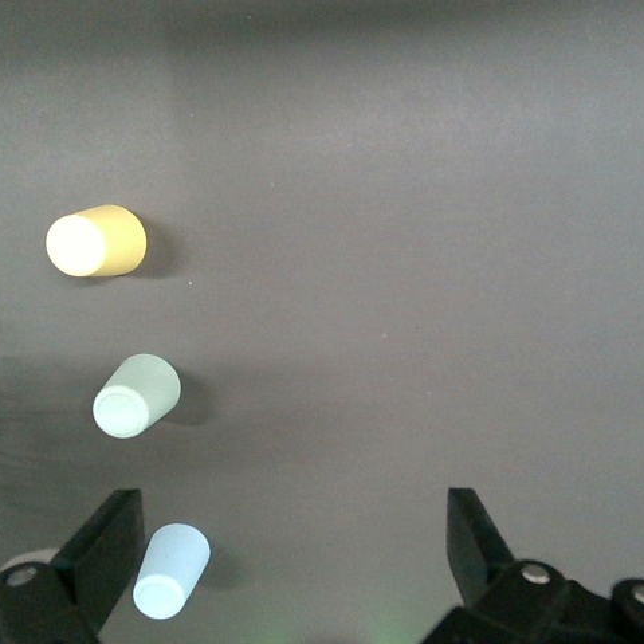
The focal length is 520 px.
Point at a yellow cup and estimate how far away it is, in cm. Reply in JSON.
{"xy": [95, 242], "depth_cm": 47.9}
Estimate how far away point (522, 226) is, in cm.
55.6
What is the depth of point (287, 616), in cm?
66.7
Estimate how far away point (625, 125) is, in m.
0.533
